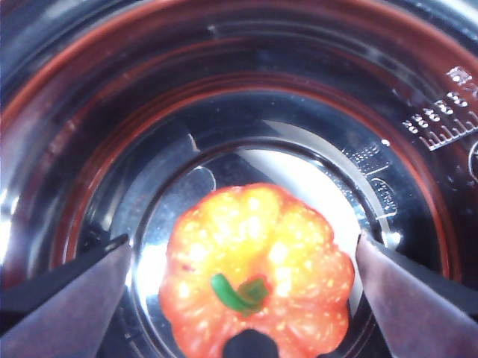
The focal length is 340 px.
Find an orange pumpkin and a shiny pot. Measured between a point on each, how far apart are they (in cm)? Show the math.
Orange pumpkin: at (261, 261), depth ≈ 11.2 cm
Shiny pot: at (418, 98), depth ≈ 13.5 cm
Difference in the image plane ≈ 8.8 cm
Depth difference = 13.5 - 11.2 = 2.3 cm
Distance = √(difference in the image plane² + depth difference²) = √(8.8² + 2.3²) = 9.1 cm
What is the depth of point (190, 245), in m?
0.115
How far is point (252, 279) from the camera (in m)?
0.109
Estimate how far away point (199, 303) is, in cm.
11.2
